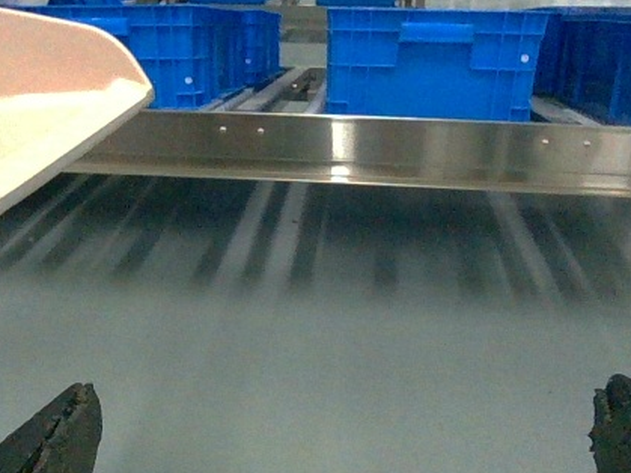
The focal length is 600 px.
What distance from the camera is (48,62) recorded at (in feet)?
1.017

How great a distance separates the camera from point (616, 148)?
2.966 feet

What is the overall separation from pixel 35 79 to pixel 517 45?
2.594ft

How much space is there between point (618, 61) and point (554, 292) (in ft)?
1.309

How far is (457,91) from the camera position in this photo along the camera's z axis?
38.51 inches

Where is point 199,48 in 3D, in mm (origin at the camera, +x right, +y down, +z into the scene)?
(-194, -312, 1031)

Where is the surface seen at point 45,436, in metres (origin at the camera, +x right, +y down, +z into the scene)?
(-0.037, 0.027, 0.079)

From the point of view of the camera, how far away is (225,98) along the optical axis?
1.121 m

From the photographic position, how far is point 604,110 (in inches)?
42.55

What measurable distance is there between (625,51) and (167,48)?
29.09 inches

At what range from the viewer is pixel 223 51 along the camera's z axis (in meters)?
1.122

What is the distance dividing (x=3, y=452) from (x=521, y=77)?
0.984 m

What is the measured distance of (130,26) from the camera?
1005mm

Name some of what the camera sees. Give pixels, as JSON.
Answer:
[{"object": "steel rail", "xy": [425, 158]}]

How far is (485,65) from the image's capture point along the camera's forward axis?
953 millimetres
